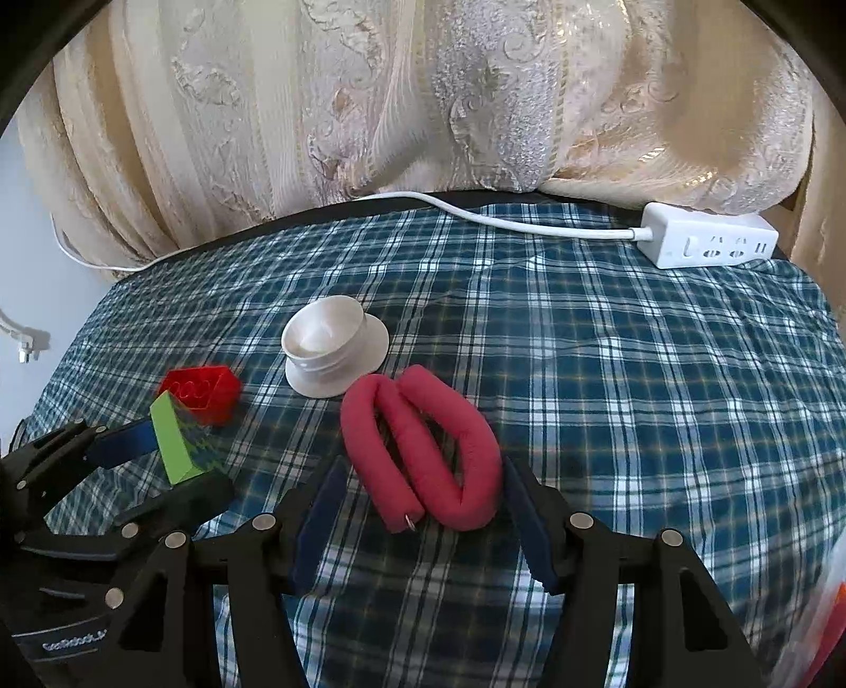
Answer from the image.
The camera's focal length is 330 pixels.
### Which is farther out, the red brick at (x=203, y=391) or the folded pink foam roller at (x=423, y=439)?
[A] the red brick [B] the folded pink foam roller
A

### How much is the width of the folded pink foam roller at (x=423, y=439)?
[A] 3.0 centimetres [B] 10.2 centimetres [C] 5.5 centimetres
C

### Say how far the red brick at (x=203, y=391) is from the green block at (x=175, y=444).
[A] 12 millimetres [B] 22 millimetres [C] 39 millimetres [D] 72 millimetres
D

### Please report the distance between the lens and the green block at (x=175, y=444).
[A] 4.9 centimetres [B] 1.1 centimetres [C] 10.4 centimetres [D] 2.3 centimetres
C

